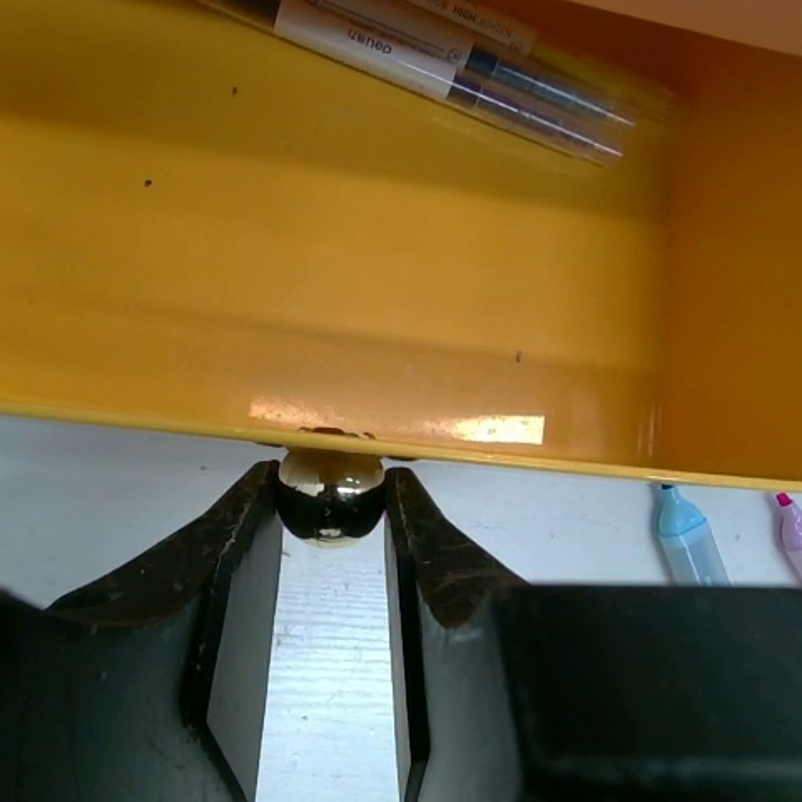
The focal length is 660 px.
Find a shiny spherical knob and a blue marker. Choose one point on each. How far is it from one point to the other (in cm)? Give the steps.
Shiny spherical knob: pixel (331, 493), depth: about 12.7 cm
Blue marker: pixel (684, 535), depth: about 29.5 cm
Difference in the image plane: about 15.8 cm
Depth difference = 29.5 - 12.7 = 16.8 cm
Total distance = sqrt(difference in the image plane^2 + depth difference^2) = sqrt(15.8^2 + 16.8^2) = 23.1 cm
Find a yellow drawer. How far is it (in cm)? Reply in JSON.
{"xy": [131, 213], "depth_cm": 16.4}
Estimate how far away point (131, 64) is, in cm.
16.4
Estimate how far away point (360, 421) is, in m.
0.176
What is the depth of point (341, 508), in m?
0.128
